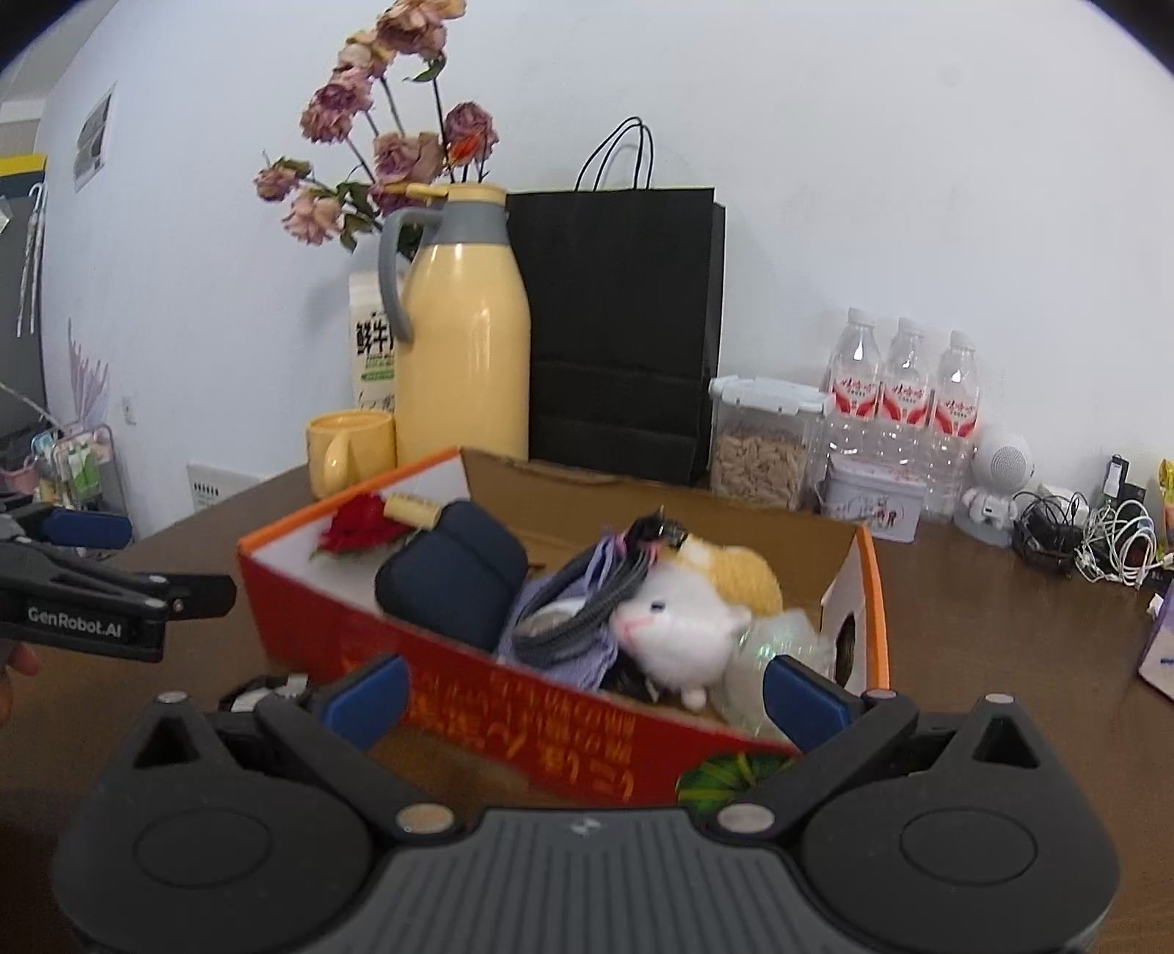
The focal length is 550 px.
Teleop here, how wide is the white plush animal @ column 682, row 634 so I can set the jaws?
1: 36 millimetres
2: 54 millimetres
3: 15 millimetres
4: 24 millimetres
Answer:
2
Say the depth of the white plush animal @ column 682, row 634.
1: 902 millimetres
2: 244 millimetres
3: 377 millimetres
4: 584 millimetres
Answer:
2
